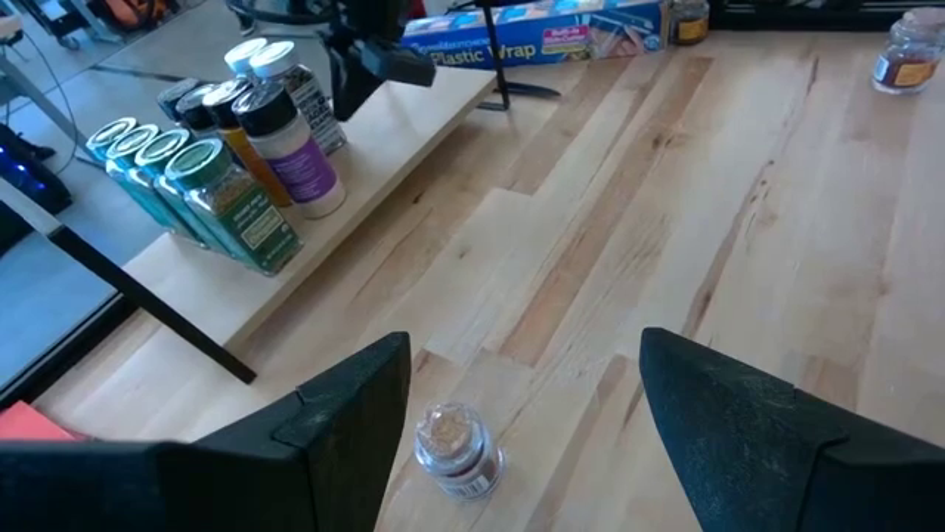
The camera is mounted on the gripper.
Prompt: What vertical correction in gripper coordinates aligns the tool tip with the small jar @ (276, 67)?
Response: up: 3.2 inches

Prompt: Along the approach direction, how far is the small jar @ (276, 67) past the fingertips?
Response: 14.5 inches

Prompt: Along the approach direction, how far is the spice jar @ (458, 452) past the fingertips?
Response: 4.1 inches

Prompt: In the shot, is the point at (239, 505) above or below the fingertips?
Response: below

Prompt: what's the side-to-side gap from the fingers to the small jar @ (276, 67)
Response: left: 7.5 inches

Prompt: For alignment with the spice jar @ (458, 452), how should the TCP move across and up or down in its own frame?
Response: left: 0.8 inches, down: 4.7 inches

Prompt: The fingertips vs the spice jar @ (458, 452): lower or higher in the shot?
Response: higher

